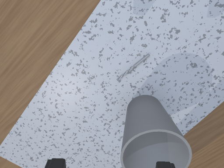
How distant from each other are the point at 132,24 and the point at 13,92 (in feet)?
0.715

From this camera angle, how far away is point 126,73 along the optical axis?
0.302 meters

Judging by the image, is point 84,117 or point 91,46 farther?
point 84,117

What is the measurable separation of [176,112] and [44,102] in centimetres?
22.1

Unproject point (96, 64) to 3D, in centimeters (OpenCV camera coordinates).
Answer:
(-2.3, -2.9, 30.0)

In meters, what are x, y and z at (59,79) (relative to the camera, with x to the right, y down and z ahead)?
(-0.083, -0.007, 0.312)

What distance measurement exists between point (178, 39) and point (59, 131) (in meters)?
0.250

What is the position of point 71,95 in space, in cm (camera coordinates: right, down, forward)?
(-6.6, 1.9, 32.3)

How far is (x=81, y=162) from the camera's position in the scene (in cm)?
38.2

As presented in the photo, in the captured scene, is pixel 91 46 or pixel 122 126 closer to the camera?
pixel 91 46

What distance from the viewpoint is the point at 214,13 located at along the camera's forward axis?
10.50 inches

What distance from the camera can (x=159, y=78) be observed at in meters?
0.307

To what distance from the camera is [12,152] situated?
37.6 centimetres

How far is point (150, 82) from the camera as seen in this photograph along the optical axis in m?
0.310

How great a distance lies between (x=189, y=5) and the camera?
0.263 meters

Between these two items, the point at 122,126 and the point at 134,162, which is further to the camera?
the point at 122,126

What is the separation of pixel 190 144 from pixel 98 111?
0.179 metres

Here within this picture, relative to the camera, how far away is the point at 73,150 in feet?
1.215

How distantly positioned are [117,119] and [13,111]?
0.179m

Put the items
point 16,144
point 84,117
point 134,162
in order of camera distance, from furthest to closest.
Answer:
1. point 16,144
2. point 84,117
3. point 134,162

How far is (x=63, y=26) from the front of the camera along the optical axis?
281mm

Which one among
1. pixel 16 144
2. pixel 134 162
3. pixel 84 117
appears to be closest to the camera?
pixel 134 162

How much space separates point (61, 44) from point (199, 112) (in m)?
0.247
